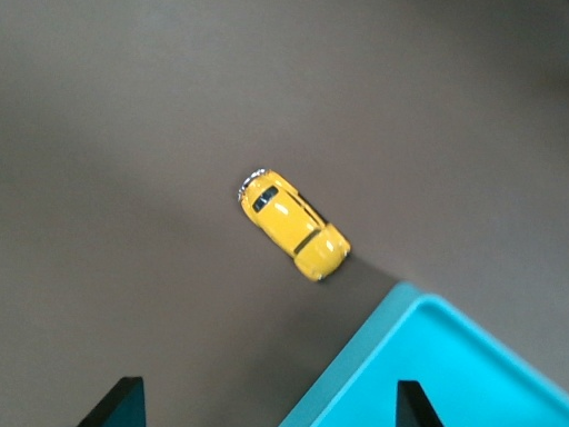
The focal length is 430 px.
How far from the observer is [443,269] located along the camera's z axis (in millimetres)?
382

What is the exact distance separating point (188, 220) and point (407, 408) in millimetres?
304

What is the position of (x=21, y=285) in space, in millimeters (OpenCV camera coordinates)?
(-248, 68, 411)

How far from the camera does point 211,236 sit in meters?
0.397

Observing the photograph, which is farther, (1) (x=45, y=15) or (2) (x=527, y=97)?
(1) (x=45, y=15)

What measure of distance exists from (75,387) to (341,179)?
32.0 centimetres

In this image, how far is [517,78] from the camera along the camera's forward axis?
374 millimetres

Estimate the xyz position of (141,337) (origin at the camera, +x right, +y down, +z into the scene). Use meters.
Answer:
(-0.134, 0.117, 0.404)

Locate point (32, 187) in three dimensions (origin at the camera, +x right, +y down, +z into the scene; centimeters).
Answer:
(-23.3, -2.4, 40.8)

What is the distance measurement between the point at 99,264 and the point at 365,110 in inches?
11.08

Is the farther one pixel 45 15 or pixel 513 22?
pixel 45 15

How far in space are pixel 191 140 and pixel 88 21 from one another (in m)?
0.141

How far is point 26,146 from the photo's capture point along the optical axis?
40.7cm

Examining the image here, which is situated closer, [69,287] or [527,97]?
[527,97]

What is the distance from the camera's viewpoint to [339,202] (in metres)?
0.388

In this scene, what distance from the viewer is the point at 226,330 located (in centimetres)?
39.8

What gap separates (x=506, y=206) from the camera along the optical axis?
0.377 m

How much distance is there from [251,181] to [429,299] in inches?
7.11

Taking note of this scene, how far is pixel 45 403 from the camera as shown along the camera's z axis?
412 mm

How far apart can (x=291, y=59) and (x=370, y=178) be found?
0.416ft

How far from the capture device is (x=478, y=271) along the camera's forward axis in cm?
38.0
